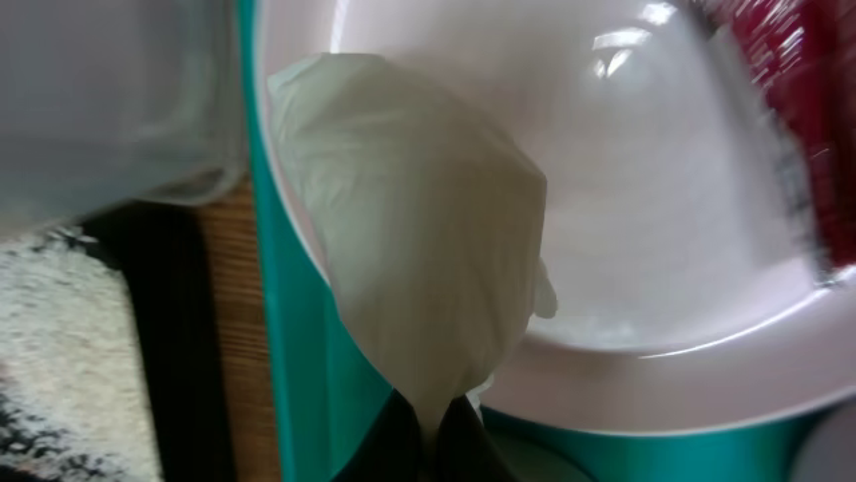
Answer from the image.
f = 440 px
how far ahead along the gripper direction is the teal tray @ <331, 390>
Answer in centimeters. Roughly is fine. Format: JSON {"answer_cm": 6}
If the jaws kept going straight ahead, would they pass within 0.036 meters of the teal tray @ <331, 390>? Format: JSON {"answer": false}
